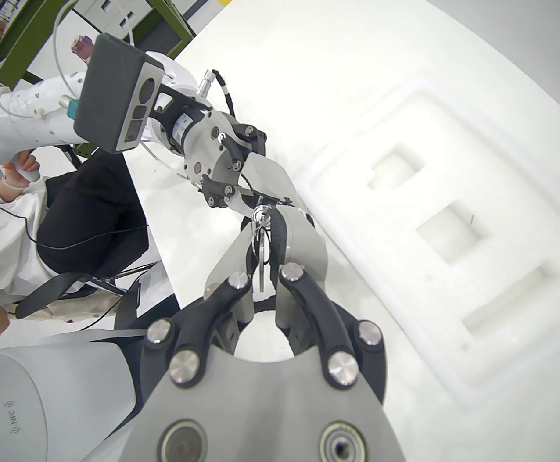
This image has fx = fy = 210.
**Say which is more distant from the camera: pixel 341,190 or pixel 311,89.**
Pixel 311,89 is deeper.

**Find which of pixel 330,23 and pixel 441,246 lies farther from the camera.**
I'd go with pixel 330,23.

**Tell me how far into the scene pixel 142,214 sits, measured from the camera. (in mm)**
About 581 millimeters.

**Pixel 486,268 or pixel 145,160, farther from camera?**
That would be pixel 145,160.

